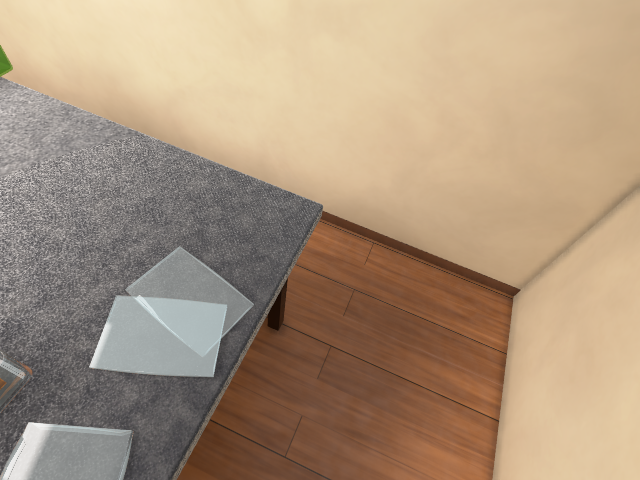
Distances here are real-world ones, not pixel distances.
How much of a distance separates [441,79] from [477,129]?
0.672 feet

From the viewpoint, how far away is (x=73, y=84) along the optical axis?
1878mm

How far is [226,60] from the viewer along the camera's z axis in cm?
142.5

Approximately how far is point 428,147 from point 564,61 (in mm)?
459

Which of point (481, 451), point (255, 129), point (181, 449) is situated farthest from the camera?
point (255, 129)

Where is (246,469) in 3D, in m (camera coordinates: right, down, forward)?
(-0.239, 0.747, 1.254)

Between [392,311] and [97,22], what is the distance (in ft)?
5.499

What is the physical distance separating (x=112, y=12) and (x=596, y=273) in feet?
6.363

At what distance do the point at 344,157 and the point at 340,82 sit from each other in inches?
12.43

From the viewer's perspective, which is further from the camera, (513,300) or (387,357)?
(513,300)

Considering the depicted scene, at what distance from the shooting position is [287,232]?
3.015 ft

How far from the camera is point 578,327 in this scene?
1.190 metres

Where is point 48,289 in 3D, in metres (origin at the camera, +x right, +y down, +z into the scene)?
(-0.542, 0.099, 0.768)

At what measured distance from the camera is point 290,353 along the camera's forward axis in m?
1.491

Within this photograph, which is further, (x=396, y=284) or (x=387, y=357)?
(x=396, y=284)

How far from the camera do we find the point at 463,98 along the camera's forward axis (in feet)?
3.896

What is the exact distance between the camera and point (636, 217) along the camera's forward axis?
112.9cm

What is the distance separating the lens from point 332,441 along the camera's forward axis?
52.39 inches

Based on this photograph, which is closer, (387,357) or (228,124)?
(387,357)

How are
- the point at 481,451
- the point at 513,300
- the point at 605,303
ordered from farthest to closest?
the point at 513,300 > the point at 481,451 > the point at 605,303

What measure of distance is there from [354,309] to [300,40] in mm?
1038

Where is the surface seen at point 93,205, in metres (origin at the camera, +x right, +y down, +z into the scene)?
(-0.528, -0.080, 0.898)

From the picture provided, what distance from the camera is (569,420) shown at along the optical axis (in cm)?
106.0
